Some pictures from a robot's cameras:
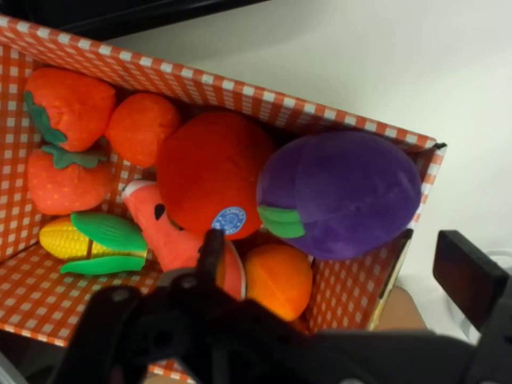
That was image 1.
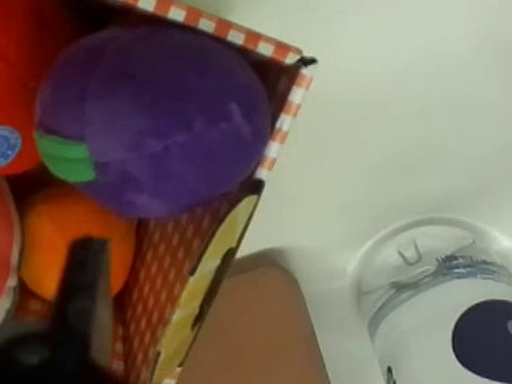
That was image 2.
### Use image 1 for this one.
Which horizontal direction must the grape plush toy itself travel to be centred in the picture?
left

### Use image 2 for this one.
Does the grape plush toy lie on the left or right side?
left

